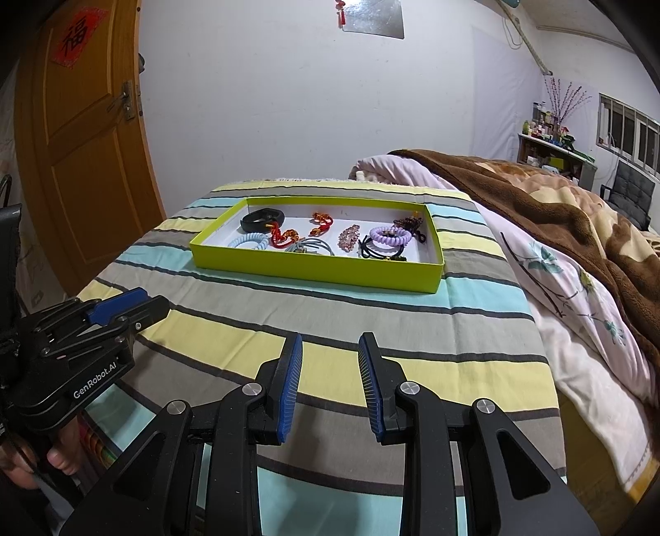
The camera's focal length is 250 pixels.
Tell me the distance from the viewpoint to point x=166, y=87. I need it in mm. Depth: 849 millimetres.
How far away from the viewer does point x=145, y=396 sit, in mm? Looks like 146 millimetres.
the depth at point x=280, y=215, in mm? Maybe 345 millimetres.
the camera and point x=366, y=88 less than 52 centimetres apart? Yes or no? No
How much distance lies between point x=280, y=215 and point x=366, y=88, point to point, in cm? 130 centimetres or so.
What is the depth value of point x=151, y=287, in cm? Maybe 26 centimetres.
